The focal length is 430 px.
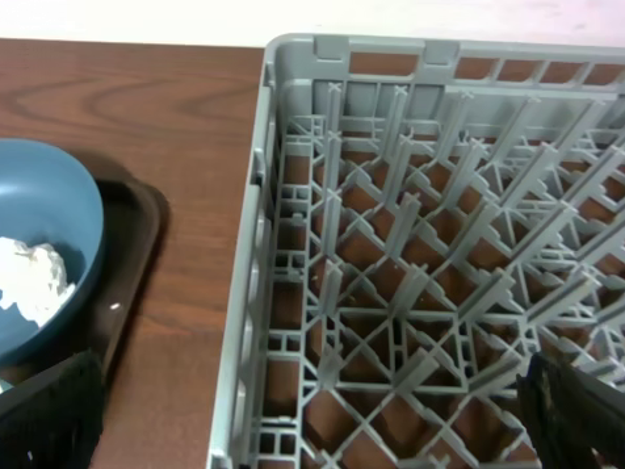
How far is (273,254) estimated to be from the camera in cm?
33.8

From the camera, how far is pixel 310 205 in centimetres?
36.8

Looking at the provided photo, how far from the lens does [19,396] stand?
71 millimetres

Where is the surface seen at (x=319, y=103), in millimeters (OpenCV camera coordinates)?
(7, -127, 412)

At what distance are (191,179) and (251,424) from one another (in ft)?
0.773

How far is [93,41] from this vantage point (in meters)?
0.498

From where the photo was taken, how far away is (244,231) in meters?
0.257

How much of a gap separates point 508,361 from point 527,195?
0.556 ft

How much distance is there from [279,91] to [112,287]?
0.216m

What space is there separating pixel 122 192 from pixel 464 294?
30.6 cm

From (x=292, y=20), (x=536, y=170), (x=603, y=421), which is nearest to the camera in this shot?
(x=603, y=421)

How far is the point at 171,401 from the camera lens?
30.1 centimetres

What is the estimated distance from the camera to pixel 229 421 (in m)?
0.204

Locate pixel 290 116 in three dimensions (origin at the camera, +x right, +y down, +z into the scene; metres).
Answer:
(-0.021, -0.116, 0.417)

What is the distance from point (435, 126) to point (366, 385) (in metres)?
0.262

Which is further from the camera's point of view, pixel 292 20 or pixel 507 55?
pixel 292 20

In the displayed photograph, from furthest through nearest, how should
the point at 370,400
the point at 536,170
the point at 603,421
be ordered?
the point at 536,170
the point at 370,400
the point at 603,421

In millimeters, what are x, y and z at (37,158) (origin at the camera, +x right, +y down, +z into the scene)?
(-232, -64, 353)

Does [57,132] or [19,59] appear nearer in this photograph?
[57,132]

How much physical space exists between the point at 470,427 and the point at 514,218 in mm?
181

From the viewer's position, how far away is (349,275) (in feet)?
1.105

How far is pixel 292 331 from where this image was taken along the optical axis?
31.2 centimetres

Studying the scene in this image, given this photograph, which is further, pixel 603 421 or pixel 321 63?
pixel 321 63
